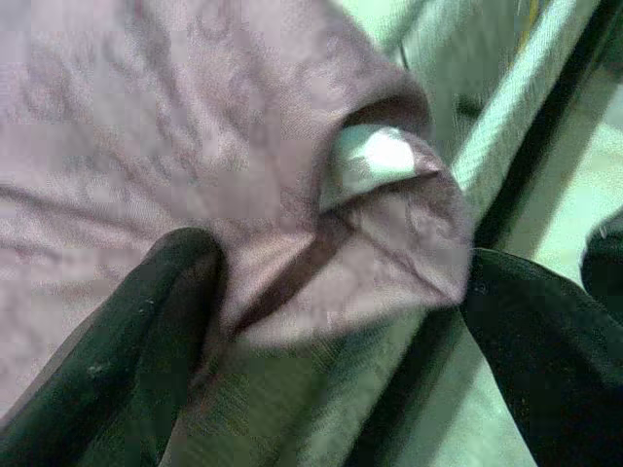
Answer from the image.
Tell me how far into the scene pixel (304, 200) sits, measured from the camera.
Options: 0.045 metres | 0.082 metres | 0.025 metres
0.082 metres
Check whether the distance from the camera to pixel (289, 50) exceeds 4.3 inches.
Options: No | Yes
No
